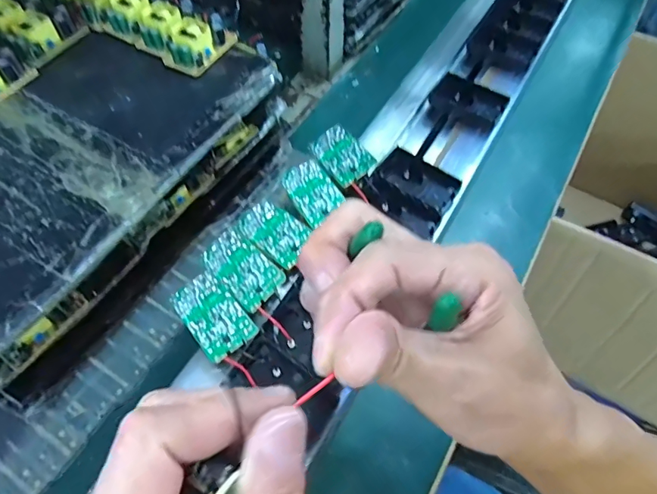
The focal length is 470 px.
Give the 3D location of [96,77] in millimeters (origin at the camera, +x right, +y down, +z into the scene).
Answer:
(-200, -146, 401)

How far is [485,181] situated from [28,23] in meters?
0.452

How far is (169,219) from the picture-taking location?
15.35 inches

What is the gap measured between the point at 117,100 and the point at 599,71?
0.595m

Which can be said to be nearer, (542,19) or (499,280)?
(499,280)

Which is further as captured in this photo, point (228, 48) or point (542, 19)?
point (542, 19)

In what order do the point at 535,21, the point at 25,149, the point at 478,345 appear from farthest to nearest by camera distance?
the point at 535,21 → the point at 25,149 → the point at 478,345

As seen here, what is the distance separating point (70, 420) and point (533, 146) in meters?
0.534

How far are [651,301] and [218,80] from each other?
509mm

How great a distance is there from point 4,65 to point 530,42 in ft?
1.699

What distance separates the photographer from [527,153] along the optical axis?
1.740 feet

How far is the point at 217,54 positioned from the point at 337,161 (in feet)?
0.471

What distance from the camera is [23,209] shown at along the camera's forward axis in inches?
12.85

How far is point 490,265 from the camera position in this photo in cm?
18.8

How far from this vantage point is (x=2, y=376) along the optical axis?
1.063 feet

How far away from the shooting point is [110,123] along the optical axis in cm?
37.0

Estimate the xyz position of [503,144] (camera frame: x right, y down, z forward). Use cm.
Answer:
(19.8, -11.6, 52.5)

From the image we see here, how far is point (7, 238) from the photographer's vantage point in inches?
12.41

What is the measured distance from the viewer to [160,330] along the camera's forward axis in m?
0.405

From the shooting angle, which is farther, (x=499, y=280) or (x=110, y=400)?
(x=110, y=400)

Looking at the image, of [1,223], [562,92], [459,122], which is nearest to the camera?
[1,223]

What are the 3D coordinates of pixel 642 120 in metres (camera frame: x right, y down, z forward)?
(0.554, -0.223, 0.823)

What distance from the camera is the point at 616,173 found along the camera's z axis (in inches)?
36.34
